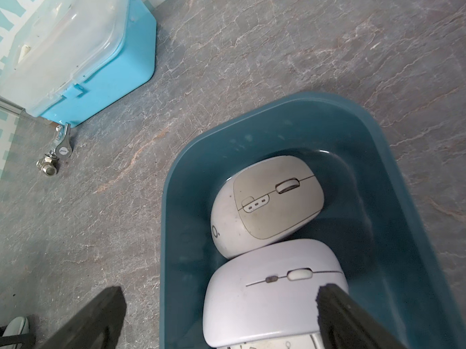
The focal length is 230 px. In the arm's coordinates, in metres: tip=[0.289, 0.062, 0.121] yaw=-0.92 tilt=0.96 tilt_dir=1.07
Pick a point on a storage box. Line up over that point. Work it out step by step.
Storage box: at (304, 100)
Spot straight below the gripper: (271, 293)
Offset right in the image ~ 0.039 m
Offset up in the image ~ 0.114 m
Image right, in the arm's axes = (cos(yaw), sin(yaw)) = (cos(-0.92), sin(-0.92)) = (0.606, -0.796)
Image up, in the arm's axes = (-sin(yaw), cos(yaw)) = (0.796, 0.606)
Move = offset right * image right + offset up * image up = 0.039 * (0.606, -0.796) + 0.114 * (0.796, 0.606) = (0.114, 0.038) m
New position = tip + move = (0.289, 0.062) + (0.114, 0.038) = (0.403, 0.100) m
Distance to move = sqrt(0.114**2 + 0.038**2) = 0.120 m
Lined up to begin with (within 0.02 m)? 0.120 >= 0.02, so no
